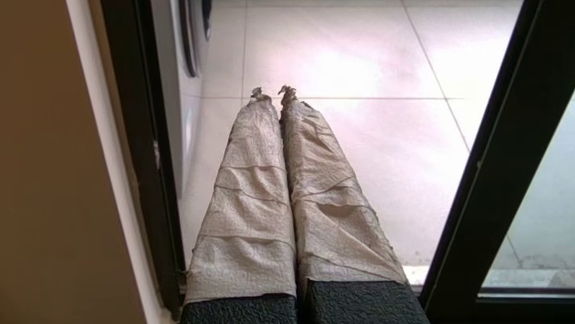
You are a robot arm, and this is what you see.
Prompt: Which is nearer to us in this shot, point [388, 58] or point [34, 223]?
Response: Point [34, 223].

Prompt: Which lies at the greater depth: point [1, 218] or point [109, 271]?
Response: Point [109, 271].

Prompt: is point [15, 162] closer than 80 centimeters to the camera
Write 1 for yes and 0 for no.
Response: 1

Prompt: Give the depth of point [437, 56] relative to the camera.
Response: ~163.6 centimeters.

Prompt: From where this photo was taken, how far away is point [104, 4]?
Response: ~49.4 centimeters.

